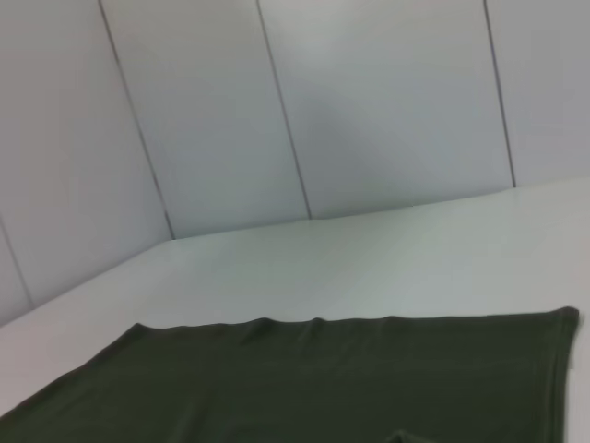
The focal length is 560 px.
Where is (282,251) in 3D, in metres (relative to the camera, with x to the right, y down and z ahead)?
(-0.030, 0.047, 0.941)

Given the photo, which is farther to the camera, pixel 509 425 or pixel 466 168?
pixel 466 168

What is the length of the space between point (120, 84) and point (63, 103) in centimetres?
15.8

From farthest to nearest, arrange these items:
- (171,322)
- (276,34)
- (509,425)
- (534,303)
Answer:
(276,34), (171,322), (534,303), (509,425)

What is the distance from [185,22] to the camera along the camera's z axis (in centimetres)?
111.8

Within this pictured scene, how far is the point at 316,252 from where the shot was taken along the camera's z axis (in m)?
0.888

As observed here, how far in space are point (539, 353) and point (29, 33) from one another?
1048 millimetres

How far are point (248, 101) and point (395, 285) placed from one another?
22.85 inches

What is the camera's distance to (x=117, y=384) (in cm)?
59.1

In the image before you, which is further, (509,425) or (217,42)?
(217,42)

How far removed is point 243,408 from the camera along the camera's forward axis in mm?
474

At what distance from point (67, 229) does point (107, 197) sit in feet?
0.386

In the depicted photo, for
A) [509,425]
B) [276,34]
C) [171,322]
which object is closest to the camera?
[509,425]

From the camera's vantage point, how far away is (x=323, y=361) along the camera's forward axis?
1.711 ft

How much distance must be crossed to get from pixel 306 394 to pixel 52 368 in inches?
15.02

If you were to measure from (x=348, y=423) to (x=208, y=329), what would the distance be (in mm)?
302

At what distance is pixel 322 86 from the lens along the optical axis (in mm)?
1013

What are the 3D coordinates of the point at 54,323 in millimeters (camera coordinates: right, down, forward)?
(-386, 157, 886)

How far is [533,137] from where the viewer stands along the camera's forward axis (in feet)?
2.942

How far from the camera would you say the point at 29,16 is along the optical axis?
3.521 ft

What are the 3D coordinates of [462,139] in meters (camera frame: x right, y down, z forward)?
(0.269, -0.140, 0.933)

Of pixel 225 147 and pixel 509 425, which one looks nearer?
pixel 509 425

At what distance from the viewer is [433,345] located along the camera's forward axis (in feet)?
1.631
